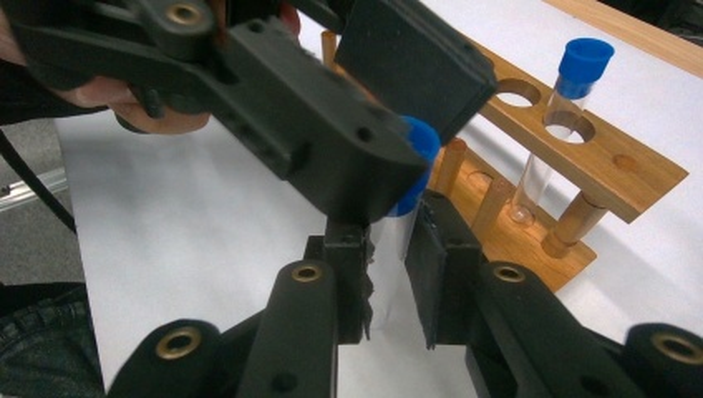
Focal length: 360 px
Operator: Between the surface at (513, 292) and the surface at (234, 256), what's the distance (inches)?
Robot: 7.1 in
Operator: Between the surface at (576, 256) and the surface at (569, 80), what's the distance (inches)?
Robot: 4.2 in
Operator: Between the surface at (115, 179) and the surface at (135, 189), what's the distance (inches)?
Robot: 0.8 in
